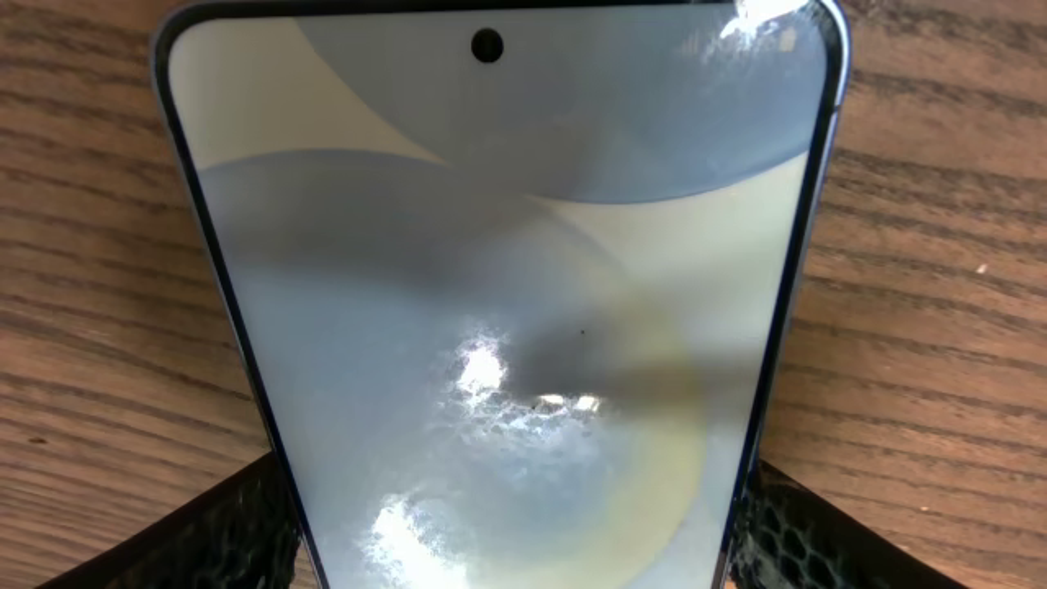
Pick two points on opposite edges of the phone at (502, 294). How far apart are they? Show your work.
Physical size ≈ 7.7 cm
Endpoints: (223, 294), (790, 294)
Size in pixels = 790 - 223 = 567 px
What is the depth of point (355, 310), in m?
0.072
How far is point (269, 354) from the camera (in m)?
0.076
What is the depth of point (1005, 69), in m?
0.063
